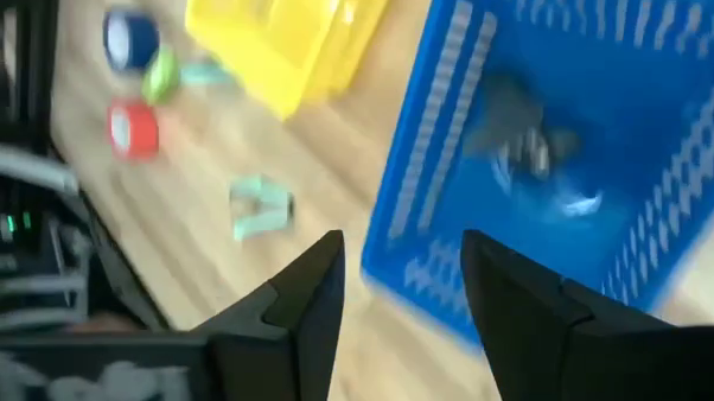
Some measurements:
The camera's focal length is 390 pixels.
[request] If I tell the robot to shift its gripper rightward in the camera frame, will that help it reach the blue tape roll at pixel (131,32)?
[reply] no
[request] Should a rope on the blue tape roll be pulled leftwards to centre it in the frame?
[reply] no
